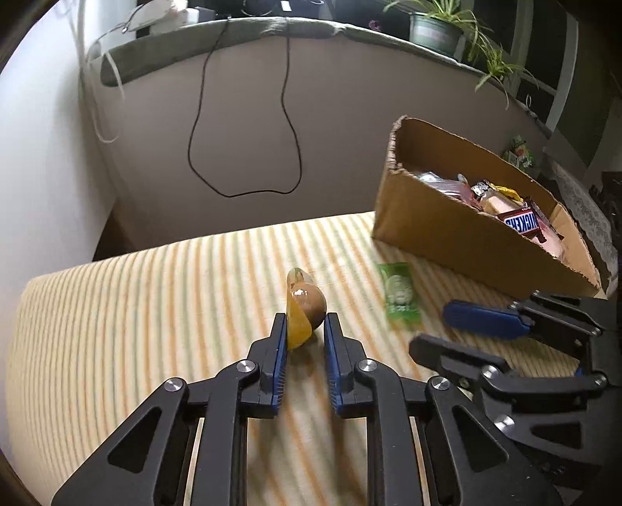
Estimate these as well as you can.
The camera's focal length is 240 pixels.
The depth of the spot at (387, 230) is 166 mm.
The vector from the spot at (509, 239) to the spot at (428, 355) has a length of 96 mm.
The spot at (183, 171) sits 392 mm from the camera.
The front-to-back separation from the spot at (457, 137) back to the spot at (318, 71) is 110 mm.
The range from the camera to the spot at (509, 239) is 115 mm.
Measured point to point, the spot at (387, 230) and the spot at (457, 137) are 178 mm apart.
From the lens, the spot at (428, 355) is about 102 mm away.
The depth at the spot at (307, 79) is 333 mm.
